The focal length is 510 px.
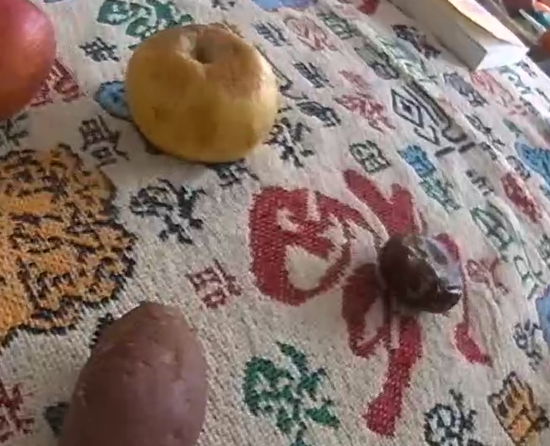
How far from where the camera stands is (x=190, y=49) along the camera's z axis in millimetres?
209

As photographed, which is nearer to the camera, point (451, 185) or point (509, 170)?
point (451, 185)

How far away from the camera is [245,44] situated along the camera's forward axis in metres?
0.219

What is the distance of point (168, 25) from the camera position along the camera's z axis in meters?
0.304

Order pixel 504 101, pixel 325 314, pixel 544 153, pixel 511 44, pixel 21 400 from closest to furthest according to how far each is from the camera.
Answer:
pixel 21 400 → pixel 325 314 → pixel 544 153 → pixel 504 101 → pixel 511 44

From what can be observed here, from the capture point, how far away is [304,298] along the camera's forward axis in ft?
0.697

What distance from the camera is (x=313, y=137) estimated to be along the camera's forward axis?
27.5 centimetres

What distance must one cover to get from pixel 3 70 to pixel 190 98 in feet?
0.253

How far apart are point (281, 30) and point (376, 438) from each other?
0.882ft

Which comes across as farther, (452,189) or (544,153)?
(544,153)

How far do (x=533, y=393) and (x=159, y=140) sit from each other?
0.736ft

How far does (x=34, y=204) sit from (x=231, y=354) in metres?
0.101

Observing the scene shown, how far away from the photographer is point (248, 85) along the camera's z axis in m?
0.210

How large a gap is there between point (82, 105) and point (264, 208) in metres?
0.102

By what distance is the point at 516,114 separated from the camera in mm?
421

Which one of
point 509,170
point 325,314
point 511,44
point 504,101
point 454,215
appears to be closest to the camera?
point 325,314

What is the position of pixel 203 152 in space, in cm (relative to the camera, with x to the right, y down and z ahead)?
(-3.0, -3.1, 22.0)

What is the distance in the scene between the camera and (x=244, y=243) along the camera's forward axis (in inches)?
8.57

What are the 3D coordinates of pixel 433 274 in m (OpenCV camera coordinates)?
(0.069, 0.020, 0.213)

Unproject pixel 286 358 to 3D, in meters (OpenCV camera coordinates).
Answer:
(0.005, 0.051, 0.192)

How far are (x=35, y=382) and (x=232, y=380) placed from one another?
7.0 cm

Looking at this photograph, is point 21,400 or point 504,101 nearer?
point 21,400

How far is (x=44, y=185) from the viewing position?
200 mm
